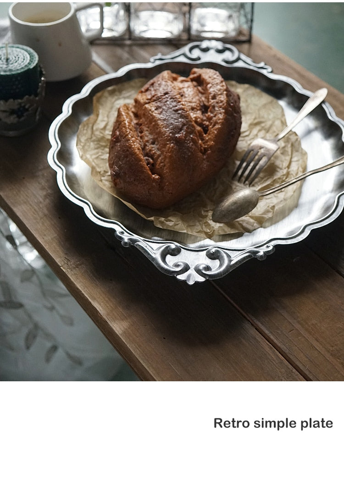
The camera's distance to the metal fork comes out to 32.1 inches.
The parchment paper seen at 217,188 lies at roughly 31.5 inches from the camera.
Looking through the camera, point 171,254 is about 28.1 inches away.
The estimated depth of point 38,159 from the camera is 32.9 inches.
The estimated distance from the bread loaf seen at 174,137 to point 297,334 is 8.5 inches.
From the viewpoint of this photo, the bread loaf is 30.0 inches away.
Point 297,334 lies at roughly 27.8 inches from the camera.
